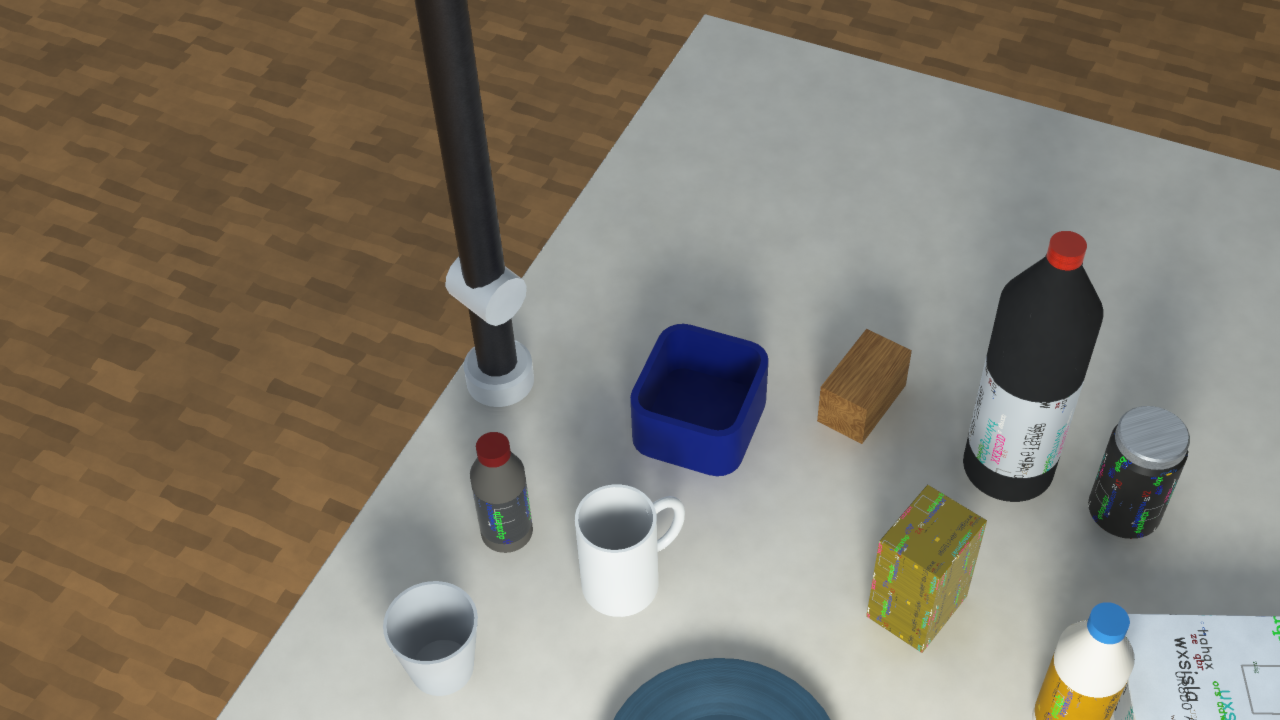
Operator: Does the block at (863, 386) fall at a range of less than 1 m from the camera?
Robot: no
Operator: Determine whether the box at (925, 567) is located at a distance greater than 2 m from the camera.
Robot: no
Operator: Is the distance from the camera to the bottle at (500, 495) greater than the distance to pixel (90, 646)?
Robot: no
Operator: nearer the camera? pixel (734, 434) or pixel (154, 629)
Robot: pixel (734, 434)
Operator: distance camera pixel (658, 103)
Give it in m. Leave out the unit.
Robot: 1.86
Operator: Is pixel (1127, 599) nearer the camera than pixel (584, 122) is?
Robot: yes
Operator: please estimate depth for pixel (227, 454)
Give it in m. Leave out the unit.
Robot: 2.40
